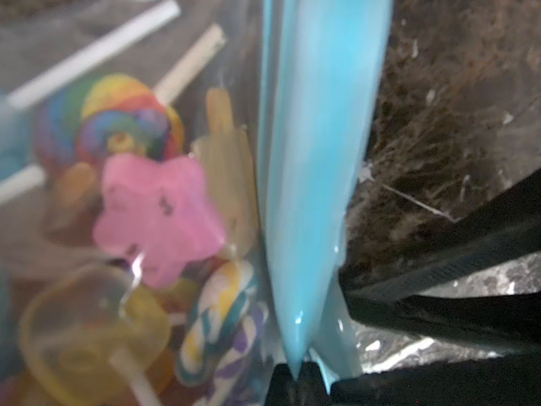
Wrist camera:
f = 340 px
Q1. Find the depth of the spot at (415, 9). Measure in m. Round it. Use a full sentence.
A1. In this image, the depth of the spot at (415, 9) is roughly 0.08 meters.

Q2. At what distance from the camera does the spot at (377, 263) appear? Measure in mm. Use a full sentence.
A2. The spot at (377, 263) has a depth from the camera of 106 millimeters.

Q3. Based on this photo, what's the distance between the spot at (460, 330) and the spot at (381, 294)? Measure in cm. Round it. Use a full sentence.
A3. The segment joining the spot at (460, 330) and the spot at (381, 294) has a length of 3 centimeters.

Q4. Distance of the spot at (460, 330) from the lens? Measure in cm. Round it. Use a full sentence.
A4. The distance from the camera to the spot at (460, 330) is 10 centimeters.

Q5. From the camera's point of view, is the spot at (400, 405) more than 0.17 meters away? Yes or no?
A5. No.

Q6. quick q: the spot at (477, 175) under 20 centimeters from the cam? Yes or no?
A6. Yes.

